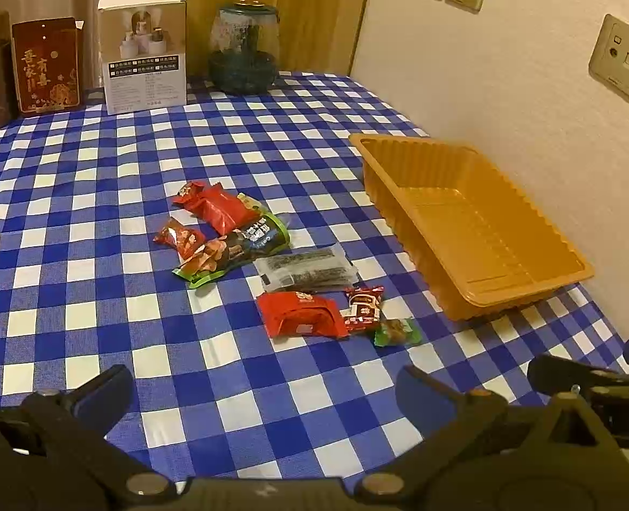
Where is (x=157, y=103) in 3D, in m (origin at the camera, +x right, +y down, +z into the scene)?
(-0.249, -0.251, 0.586)

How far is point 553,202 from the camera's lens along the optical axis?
0.495 meters

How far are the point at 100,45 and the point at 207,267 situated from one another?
1.376 ft

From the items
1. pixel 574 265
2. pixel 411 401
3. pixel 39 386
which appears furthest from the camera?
pixel 574 265

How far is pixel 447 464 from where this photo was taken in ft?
0.213

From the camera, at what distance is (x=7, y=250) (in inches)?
12.60

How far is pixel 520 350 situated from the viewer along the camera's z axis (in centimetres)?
36.1

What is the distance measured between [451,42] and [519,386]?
55.0 cm

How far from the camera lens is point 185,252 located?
36.6cm

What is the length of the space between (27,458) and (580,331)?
51.3 cm

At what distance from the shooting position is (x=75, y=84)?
1.714 ft

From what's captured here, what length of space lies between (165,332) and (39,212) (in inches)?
8.88

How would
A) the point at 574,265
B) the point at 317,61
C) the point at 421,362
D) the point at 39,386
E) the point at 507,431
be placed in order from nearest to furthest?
the point at 507,431 → the point at 39,386 → the point at 421,362 → the point at 574,265 → the point at 317,61

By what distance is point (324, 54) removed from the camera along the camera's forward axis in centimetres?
80.5

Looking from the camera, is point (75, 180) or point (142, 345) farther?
point (75, 180)

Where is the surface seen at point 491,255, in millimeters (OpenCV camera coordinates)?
(221, -2, 466)

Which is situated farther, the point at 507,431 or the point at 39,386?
the point at 39,386

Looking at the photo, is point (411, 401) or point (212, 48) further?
point (212, 48)

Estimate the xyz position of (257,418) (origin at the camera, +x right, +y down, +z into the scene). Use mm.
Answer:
(-39, 115, 266)

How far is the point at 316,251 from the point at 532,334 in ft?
0.820

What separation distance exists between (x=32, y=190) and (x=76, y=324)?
226mm

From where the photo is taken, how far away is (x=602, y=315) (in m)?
0.429

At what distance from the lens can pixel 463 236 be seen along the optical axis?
48.1cm
